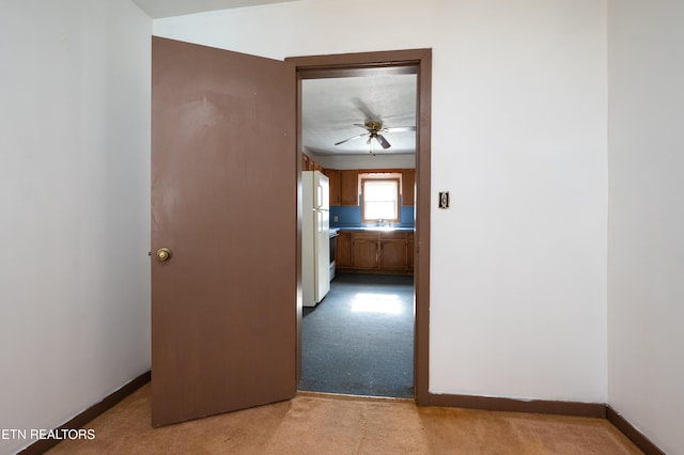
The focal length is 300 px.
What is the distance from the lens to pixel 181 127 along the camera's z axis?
1562 millimetres

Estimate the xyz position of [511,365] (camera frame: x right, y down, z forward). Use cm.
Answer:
(98, 80, 172)

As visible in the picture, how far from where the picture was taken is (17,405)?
1290 millimetres

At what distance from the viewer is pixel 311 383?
201 cm

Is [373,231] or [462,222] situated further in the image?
[373,231]

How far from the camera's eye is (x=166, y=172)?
155cm

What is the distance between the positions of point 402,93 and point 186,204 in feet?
8.37

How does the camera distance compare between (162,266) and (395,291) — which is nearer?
(162,266)

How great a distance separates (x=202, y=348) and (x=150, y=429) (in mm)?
462

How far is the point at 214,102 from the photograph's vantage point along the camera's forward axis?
1601 millimetres

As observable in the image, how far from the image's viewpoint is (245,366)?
1688 mm

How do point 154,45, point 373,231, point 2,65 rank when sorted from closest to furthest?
point 2,65
point 154,45
point 373,231

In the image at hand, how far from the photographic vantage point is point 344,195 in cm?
642

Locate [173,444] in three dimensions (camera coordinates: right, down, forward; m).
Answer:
(-0.81, 1.05, 1.43)

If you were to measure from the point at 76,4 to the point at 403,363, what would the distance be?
2973 mm

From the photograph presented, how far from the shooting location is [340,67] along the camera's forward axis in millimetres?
1825

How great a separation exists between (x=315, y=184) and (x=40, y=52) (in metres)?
2.53

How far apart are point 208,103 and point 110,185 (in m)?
0.78

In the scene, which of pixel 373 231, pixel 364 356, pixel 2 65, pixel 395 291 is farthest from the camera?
pixel 373 231

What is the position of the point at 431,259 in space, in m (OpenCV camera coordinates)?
(0.53, 0.19, 1.76)

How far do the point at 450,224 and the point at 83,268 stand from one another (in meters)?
2.04

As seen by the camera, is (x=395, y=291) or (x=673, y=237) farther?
(x=395, y=291)

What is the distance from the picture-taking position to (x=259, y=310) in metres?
1.71
